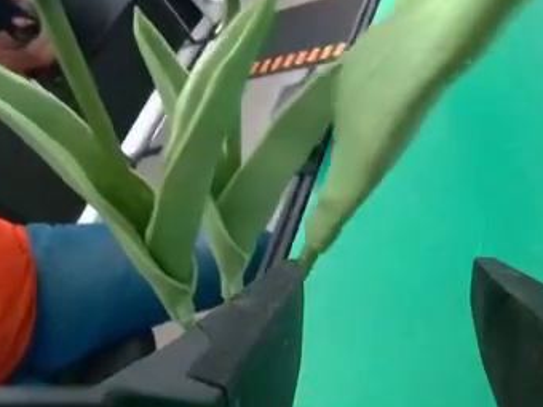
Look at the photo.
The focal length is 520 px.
- Estimate the distance from the camera to point (313, 340). Reply in plain English.
- Around 35.2 cm.
- Give me the range from the camera to point (126, 304). Reply in plain English.
- It's roughly 83.2 cm from the lens.
- Estimate the camera's range to point (61, 361). Reply in plain English.
- Roughly 80.5 cm.
